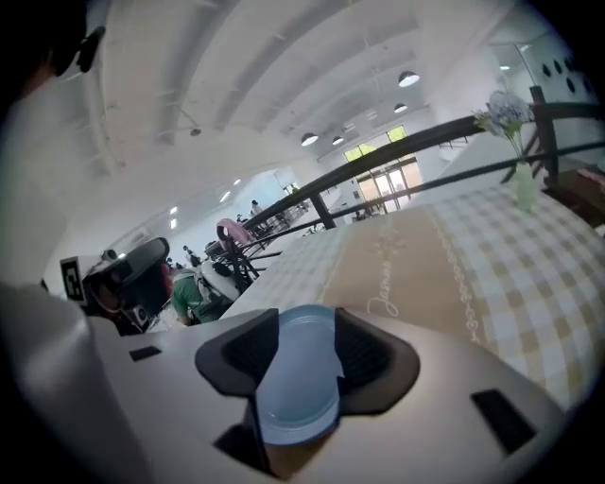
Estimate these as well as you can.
**Work out how far the point at [334, 177] is from the camera's viewpoint.**
712 mm.

**From the point at [371, 313], how far is the point at [277, 297]?**
319 mm.

**Check whether the distance from the camera to the point at [355, 134] exceeds 2900 mm. (yes/no)**
Yes.

**is the point at [277, 297] behind the point at [371, 313] depth-wise
(yes/no)**
Yes.

